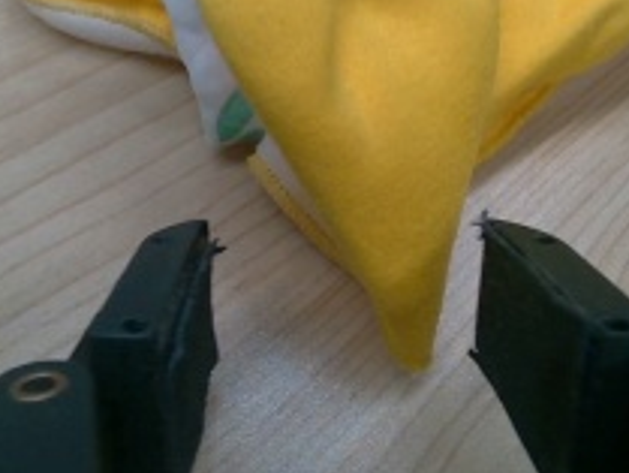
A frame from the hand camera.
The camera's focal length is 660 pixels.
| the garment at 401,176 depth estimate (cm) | 10.0 |
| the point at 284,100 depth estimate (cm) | 9.3 |
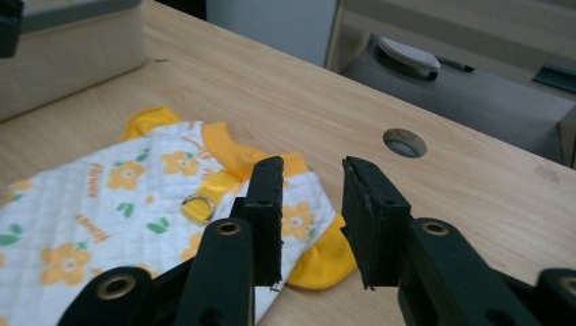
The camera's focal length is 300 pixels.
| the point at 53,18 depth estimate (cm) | 26.7 |
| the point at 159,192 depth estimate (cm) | 22.3 |
